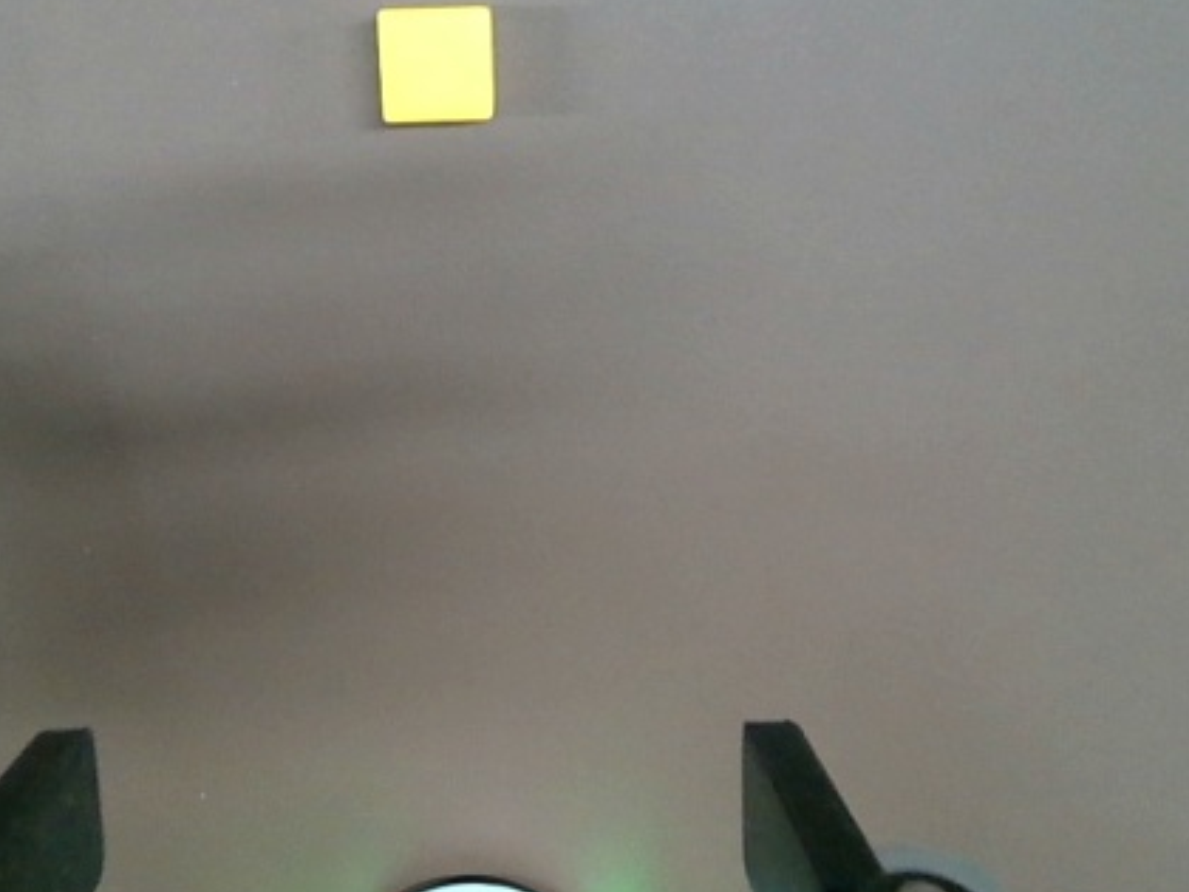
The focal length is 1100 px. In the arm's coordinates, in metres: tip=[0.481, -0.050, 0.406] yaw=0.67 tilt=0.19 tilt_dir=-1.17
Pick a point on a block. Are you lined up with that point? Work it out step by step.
Block: pixel (431, 63)
Going straight down, the gripper lands at: (505, 220)
Offset right in the picture ≈ -0.032 m
Offset up in the picture ≈ 0.080 m
Picture right, in the arm's axes = (cos(yaw), sin(yaw)) = (cos(0.67), sin(0.67)) = (0.784, 0.621)
Picture up, in the arm's axes = (-sin(yaw), cos(yaw)) = (-0.621, 0.784)
Move = offset right · picture right + offset up · picture up = -0.032 · (0.784, 0.621) + 0.080 · (-0.621, 0.784) = (-0.075, 0.043) m
Goal = tip + move = (0.481, -0.050) + (-0.075, 0.043) = (0.406, -0.007) m
Length of the move = √((-0.075)² + 0.043²) = 0.086 m
Lined up (within 0.02 m)? 0.086 ≥ 0.02, so no
